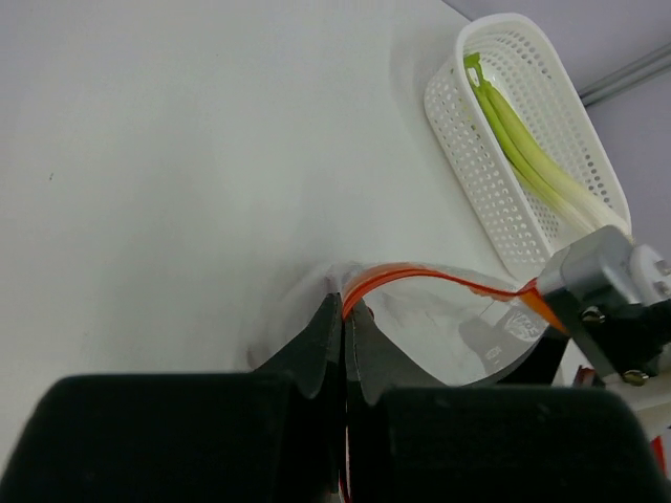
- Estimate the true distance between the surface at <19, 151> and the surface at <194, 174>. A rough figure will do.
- 120 mm
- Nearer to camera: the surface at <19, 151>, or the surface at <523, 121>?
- The surface at <19, 151>
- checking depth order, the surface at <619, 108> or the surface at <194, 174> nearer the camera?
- The surface at <194, 174>
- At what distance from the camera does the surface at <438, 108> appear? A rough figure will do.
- 491 mm
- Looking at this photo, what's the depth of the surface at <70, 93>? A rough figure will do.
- 310 mm
